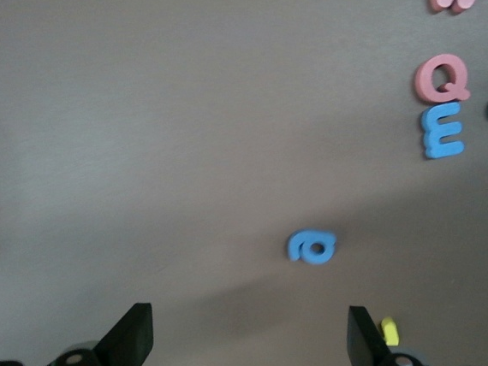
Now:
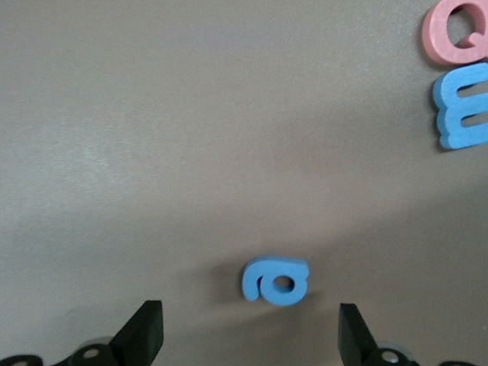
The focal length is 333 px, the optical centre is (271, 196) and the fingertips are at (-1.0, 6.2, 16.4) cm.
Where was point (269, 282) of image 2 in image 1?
[307, 247]
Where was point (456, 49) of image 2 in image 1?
[437, 92]
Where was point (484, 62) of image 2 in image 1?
[454, 102]
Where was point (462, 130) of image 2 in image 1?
[440, 146]
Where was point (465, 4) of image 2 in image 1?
[443, 64]
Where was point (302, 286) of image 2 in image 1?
[331, 249]
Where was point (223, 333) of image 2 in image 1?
[270, 285]
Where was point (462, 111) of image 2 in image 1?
[440, 133]
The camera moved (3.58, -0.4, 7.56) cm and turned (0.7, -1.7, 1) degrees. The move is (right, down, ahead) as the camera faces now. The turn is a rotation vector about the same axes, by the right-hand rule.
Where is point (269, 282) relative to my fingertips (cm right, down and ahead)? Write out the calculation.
Match in image 1: (307, 247)
Lens distortion: small
Without the rotation = (307, 247) rotated by (-0.7, 1.7, -1) degrees = (318, 251)
Parallax in x = 318 - 269 = 49 px
Pixels from centre = 318 - 271 = 47 px
Depth = (focal length × move right - pixels from centre × move ahead) / parallax = (333 × 3.58 - 47 × 7.56) / 49 = (1192.14 - 355.32) / 49 = 836.82 / 49 = 17.1 cm
Right of the camera = (x - centre x) × depth / focal length = (269 - 271) × 17.1 / 333 = -0.1 cm
Down from the camera = (y - centre y) × depth / focal length = (282 - 196) × 17.1 / 333 = 4.4 cm
Offset = (right, down, depth) - fingertips = (-0.1, 4.4, 17.1) - (-1.0, 6.2, 16.4) = (0.9, -1.8, 0.7) cm
Between the fingers? maybe
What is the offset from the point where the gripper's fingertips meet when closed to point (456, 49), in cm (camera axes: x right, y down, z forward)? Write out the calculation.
Match in image 1: (437, 92)
Lens distortion: small
Without the rotation = (437, 92) rotated by (-0.7, 1.7, -1) degrees = (447, 92)
Parallax in y = 92 - 49 = 43 px
Pixels from centre = 92 - 196 = -104 px
Depth = (focal length × move down - pixels from centre × move ahead) / parallax = (333 × (-0.4) - (-104) × 7.56) / 43 = (-133.2 - (-786.24)) / 43 = 653.04 / 43 = 15.2 cm
Right of the camera ≈ 8.6 cm
Down from the camera ≈ -6.8 cm
Offset = (right, down, depth) - fingertips = (8.6, -6.8, 15.2) - (-1.0, 6.2, 16.4) = (9.6, -13.0, -1.2) cm
Between the fingers? no
